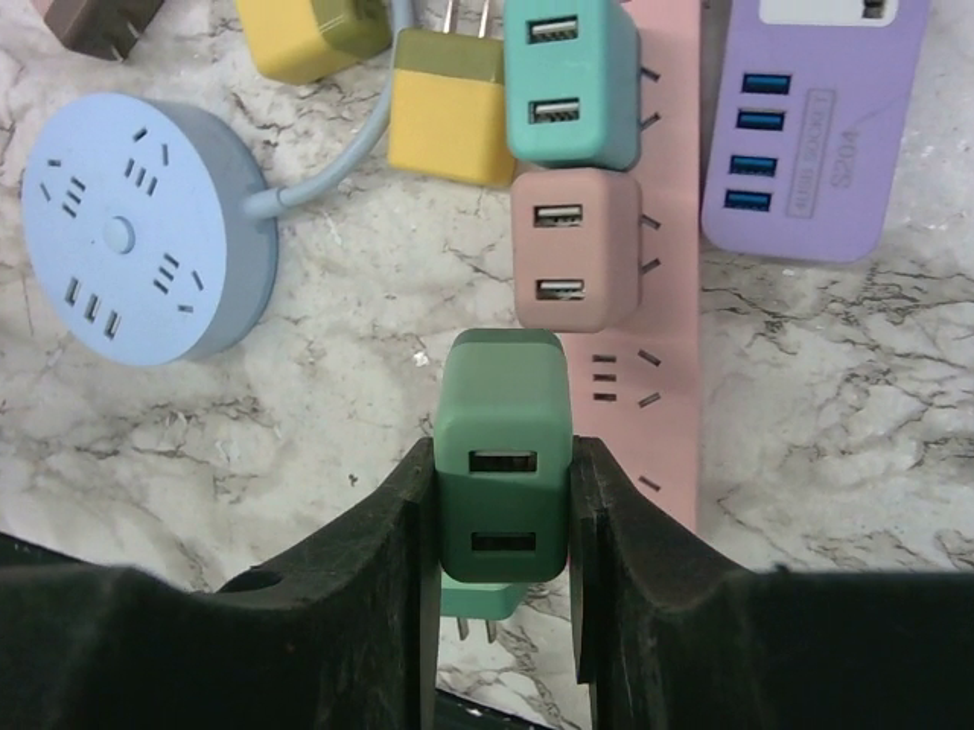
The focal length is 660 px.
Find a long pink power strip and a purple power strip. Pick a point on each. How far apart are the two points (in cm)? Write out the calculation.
Long pink power strip: pixel (633, 364), depth: about 20.9 cm
Purple power strip: pixel (818, 79), depth: about 17.4 cm
Offset across the image: about 8.8 cm
Depth offset = 20.9 - 17.4 = 3.5 cm
Straight-line distance = sqrt(offset across the image^2 + depth offset^2) = sqrt(8.8^2 + 3.5^2) = 9.5 cm
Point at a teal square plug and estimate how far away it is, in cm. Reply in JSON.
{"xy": [571, 37], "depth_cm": 15.1}
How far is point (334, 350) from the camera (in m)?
0.276
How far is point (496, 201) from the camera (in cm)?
24.1
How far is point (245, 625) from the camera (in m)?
0.043
